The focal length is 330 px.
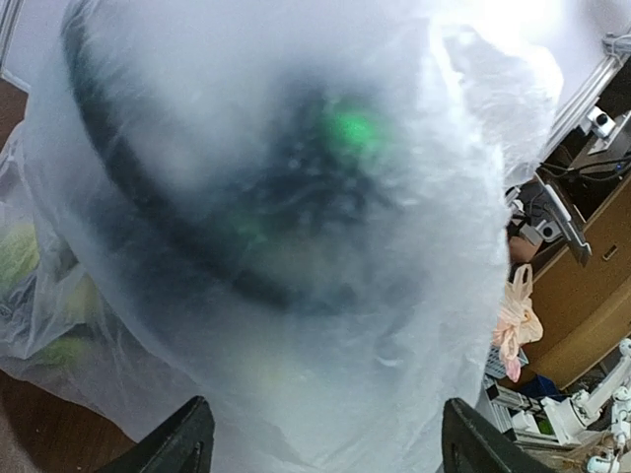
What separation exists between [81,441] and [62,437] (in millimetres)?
15

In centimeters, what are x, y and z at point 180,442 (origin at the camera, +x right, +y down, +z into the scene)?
(-3.7, 5.1, 7.1)

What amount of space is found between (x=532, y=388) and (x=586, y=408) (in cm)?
149.4

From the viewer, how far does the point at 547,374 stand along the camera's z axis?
6.705ft

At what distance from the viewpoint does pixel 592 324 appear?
73.89 inches

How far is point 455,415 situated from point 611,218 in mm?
2988

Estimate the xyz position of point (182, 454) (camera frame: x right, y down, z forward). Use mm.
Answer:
(-38, 56, 72)

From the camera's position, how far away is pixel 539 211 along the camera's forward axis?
22.98 inches

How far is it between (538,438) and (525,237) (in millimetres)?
471

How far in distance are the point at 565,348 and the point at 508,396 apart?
2.02 metres

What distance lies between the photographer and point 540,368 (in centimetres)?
204.6

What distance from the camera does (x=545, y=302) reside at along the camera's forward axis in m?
2.12

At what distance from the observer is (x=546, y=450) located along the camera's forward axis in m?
0.54

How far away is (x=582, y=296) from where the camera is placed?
196.8 cm

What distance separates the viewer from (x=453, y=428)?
0.08m

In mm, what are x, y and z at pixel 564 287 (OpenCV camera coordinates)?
(1833, 308, 2064)

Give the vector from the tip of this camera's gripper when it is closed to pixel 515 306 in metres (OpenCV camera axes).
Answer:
(0.409, 0.076, 0.531)

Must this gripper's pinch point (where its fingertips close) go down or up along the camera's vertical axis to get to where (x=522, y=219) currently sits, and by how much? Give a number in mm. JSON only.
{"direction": "up", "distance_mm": 112}

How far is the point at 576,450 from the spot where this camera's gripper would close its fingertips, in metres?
0.94

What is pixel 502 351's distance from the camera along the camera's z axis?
0.54 meters

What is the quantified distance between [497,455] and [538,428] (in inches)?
33.54
